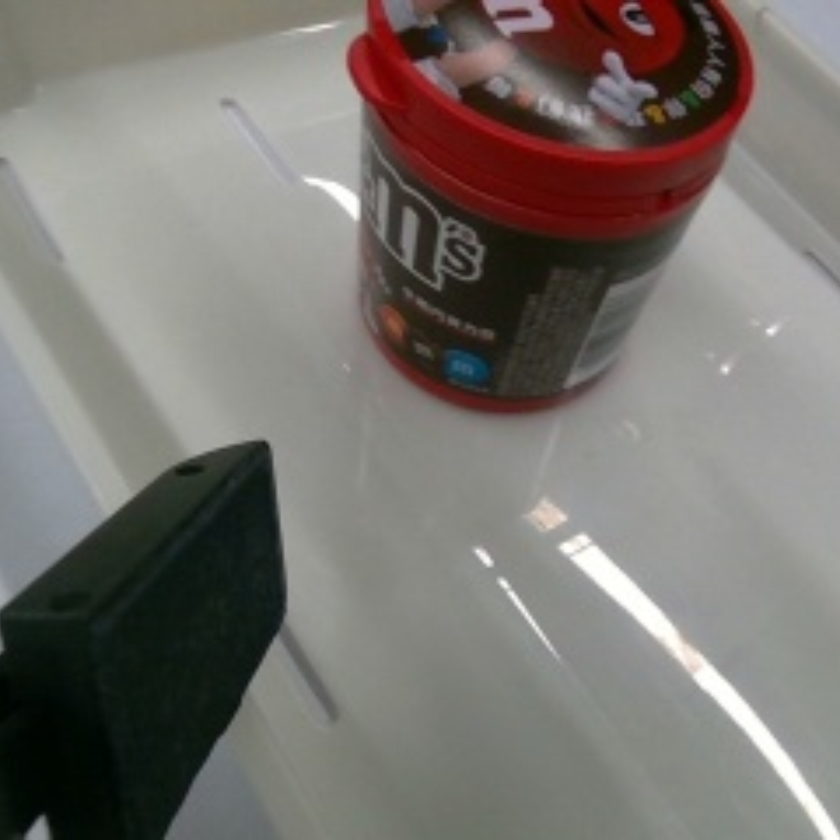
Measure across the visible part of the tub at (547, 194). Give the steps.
Physical size ~ 6.1 cm
Opposite edges: (362, 206), (698, 206)
Size in pixels = 698 - 362 = 336 px
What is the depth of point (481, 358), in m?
0.155
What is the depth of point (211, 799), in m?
0.129
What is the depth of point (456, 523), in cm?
16.1
